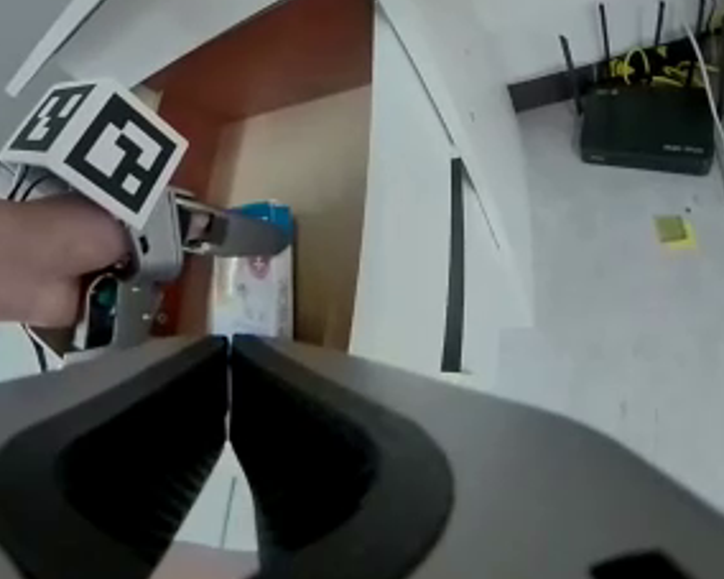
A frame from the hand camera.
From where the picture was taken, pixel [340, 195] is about 34.2 centimeters away.
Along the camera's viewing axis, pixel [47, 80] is 50.8 centimeters out.
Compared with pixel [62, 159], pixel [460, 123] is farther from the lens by 17.0 centimeters.
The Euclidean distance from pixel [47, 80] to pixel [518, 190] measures 91.5 centimeters.
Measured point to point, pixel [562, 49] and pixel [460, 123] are 56.7 centimeters apart.
